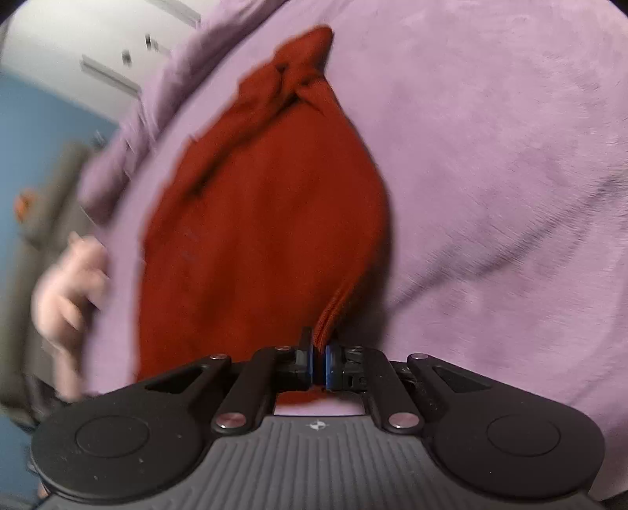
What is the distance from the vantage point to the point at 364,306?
6.20 inches

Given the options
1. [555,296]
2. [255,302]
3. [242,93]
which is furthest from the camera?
[242,93]

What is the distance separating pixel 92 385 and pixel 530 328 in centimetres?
105.2

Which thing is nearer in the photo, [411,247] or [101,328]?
[411,247]

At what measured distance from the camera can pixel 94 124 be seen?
1771 millimetres

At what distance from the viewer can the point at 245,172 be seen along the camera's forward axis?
0.279m

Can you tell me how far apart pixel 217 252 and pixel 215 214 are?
58mm

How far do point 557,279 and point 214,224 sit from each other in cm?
29.5

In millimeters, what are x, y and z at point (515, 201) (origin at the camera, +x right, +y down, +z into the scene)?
(91, -30, 109)

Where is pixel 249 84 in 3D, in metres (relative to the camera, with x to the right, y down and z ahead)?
(-0.109, -0.291, 0.394)

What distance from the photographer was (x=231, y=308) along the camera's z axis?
0.233 meters

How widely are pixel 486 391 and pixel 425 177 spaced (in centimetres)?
11.6

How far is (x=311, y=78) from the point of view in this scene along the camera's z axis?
254mm

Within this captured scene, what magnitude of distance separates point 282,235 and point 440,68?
0.550ft

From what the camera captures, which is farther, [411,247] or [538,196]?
[411,247]

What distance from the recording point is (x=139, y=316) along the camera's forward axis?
15.35 inches

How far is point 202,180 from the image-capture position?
14.14 inches

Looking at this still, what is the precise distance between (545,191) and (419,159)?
0.240ft

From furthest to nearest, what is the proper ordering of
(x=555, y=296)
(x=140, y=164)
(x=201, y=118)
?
(x=140, y=164), (x=201, y=118), (x=555, y=296)

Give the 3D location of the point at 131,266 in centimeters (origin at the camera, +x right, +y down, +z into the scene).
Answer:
(-43.9, 0.2, 59.1)

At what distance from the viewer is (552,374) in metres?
0.090

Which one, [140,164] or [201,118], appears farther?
[140,164]

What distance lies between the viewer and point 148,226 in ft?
1.521
